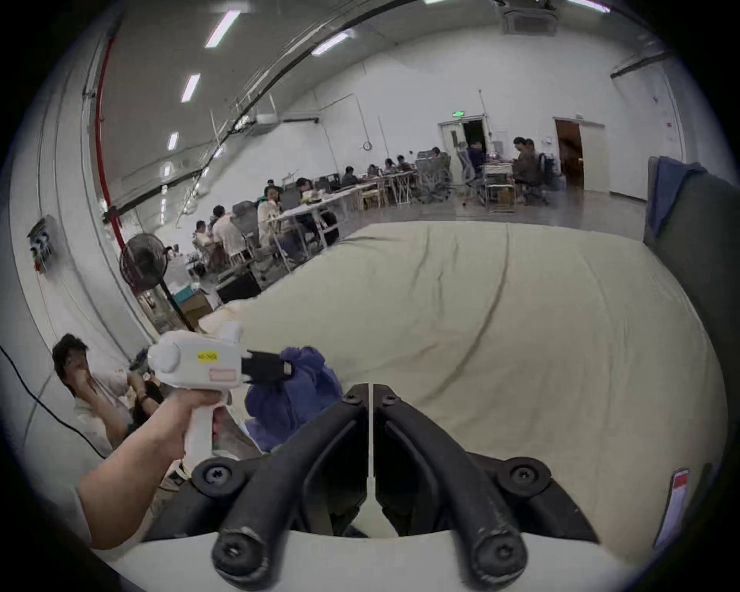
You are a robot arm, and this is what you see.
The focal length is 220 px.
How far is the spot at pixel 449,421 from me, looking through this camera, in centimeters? 33.9 centimeters
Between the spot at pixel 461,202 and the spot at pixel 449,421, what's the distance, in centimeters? 449.8 centimeters
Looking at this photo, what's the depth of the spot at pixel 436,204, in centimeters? 417.5 centimeters
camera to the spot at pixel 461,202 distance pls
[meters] 3.932 meters
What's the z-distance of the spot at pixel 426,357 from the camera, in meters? 0.482 meters
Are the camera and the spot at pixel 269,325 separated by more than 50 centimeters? Yes
